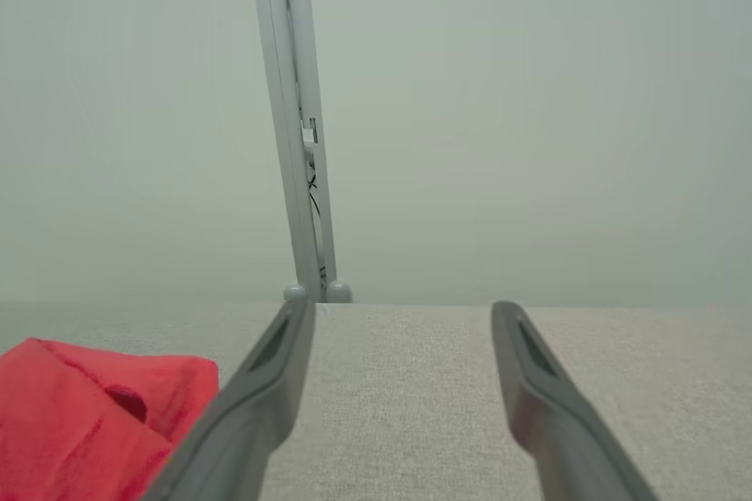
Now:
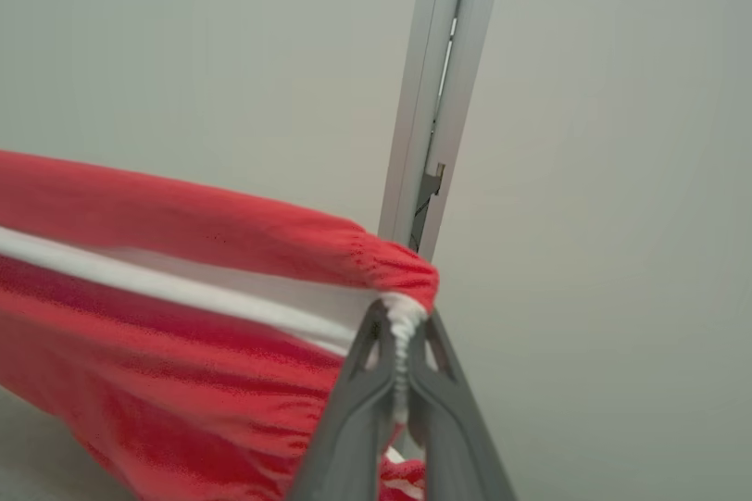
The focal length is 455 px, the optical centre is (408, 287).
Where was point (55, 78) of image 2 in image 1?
out of view
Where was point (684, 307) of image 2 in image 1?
[519, 161]
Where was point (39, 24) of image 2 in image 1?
out of view
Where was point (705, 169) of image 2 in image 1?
[498, 60]
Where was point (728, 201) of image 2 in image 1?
[520, 77]
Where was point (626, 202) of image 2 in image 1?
[456, 98]
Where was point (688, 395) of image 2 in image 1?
[545, 224]
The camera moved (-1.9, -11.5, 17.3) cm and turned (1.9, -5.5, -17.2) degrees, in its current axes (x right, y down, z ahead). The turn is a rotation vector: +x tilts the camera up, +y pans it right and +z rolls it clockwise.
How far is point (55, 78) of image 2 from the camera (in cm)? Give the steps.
Match in image 1: out of view, so can't triangulate
Estimated depth ≈ 57.5 cm
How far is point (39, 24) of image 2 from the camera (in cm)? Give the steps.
Match in image 1: out of view, so can't triangulate
Estimated depth ≈ 55.4 cm
